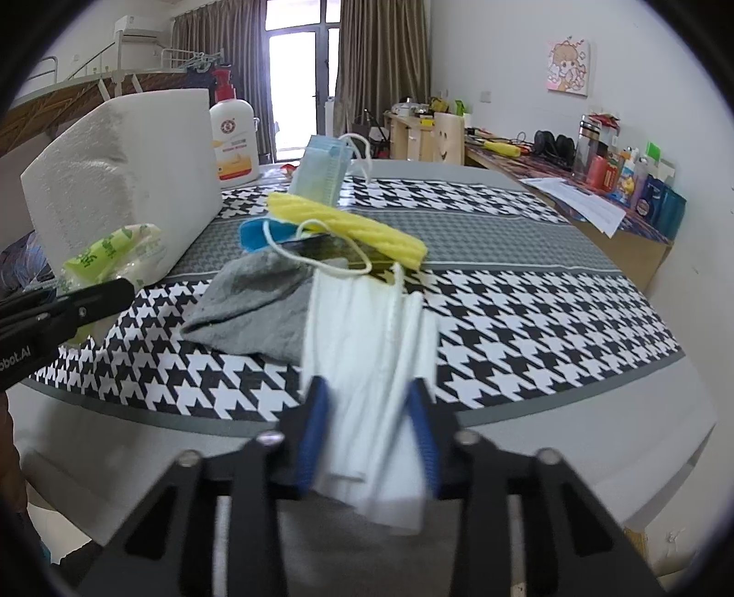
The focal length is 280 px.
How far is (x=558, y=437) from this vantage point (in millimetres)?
108

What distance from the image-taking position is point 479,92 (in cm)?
152.5

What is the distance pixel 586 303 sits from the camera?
18.7cm

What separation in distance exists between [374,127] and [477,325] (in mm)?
3064

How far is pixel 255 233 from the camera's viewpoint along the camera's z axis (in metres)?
0.16

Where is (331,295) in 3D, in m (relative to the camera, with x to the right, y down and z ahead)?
(-0.019, -0.010, 0.151)

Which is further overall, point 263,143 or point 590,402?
point 263,143

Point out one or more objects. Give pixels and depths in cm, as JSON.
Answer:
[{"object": "white face mask", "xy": [367, 331], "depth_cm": 13.4}, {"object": "grey cloth", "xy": [257, 308], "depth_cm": 15.9}, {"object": "houndstooth tablecloth", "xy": [551, 322], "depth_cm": 17.0}, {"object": "blue face mask", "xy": [321, 170], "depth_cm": 21.2}, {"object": "pump bottle", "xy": [234, 138], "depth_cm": 33.2}, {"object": "yellow sponge", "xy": [349, 230], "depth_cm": 17.3}]

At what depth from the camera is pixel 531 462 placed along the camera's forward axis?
6.5 centimetres

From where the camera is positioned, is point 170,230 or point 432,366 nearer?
point 432,366

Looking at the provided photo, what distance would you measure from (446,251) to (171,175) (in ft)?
0.84

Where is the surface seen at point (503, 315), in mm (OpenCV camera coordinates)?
(91, 2, 174)

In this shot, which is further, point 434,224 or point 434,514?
point 434,224

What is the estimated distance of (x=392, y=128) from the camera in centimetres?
227.7

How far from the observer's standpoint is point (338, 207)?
29.6 centimetres

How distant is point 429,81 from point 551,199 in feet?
11.06

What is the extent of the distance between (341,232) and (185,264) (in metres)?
0.16

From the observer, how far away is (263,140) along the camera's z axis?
2997 millimetres
